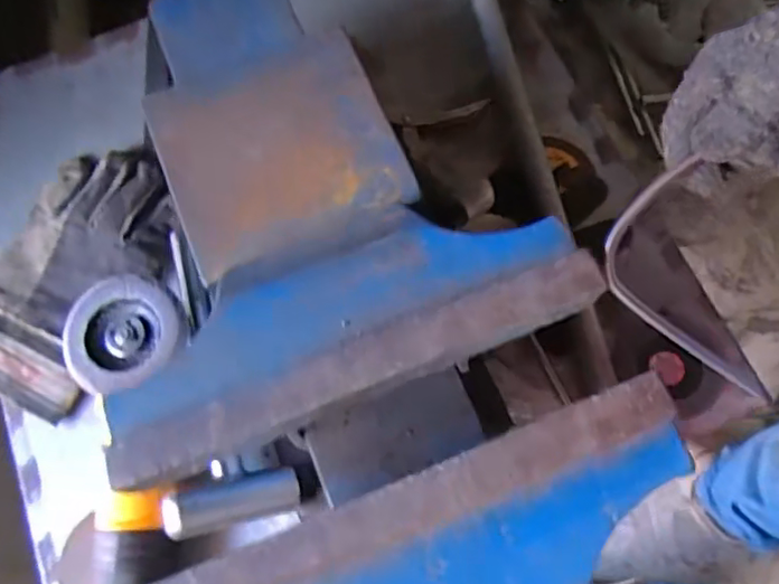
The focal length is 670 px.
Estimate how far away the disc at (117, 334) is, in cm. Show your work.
Edges: (67, 370), (170, 294)
Actual size ≈ 9.6 cm
Size in the image = √((170 - 67)² + (370 - 294)²) = 128 px
Distance from the camera = focal length · actual size / size in the image = 670 · 9.6 / 128 = 50.2 cm
